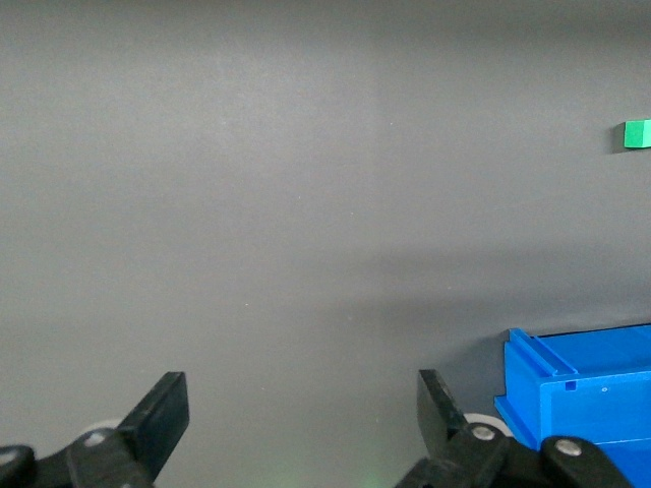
is the surface at x=254, y=96 further away than 20 cm from cam
(yes/no)

Yes

What's the camera depth reading for the surface at x=194, y=38 (centimeters)? Tell me briefly.

52.3 cm or so.

Estimate the real-world distance between the surface at x=463, y=426 and the surface at x=214, y=276. Use centimeters. Answer in a sentence.

It comes to 52.8 cm.

Any idea how far the surface at x=194, y=38 is from the surface at x=293, y=310 (centimeters)? Tell me briefly.

Best guess: 40.6 cm.

Kindly provide the distance between the surface at x=321, y=320 and the surface at x=450, y=251. Use centimeters. Tell me briefly.

Estimated: 22.0 cm.

